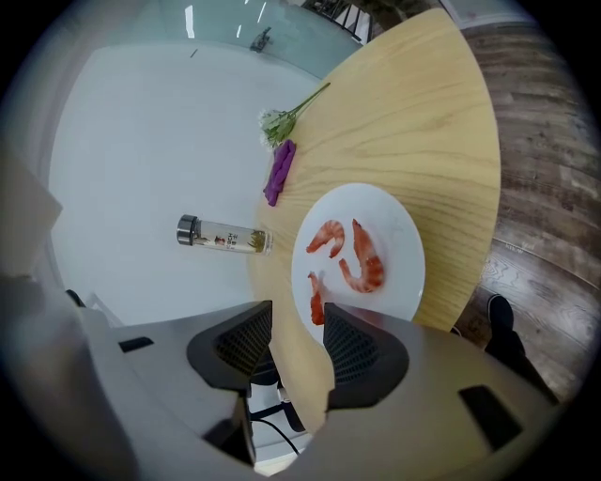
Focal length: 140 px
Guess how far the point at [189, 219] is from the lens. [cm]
24.8 cm.
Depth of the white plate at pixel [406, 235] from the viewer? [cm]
7.7 cm.
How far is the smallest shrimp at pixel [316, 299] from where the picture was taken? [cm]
13.8 cm.
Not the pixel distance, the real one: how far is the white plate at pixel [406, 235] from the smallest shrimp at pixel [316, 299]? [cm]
10.2 cm.
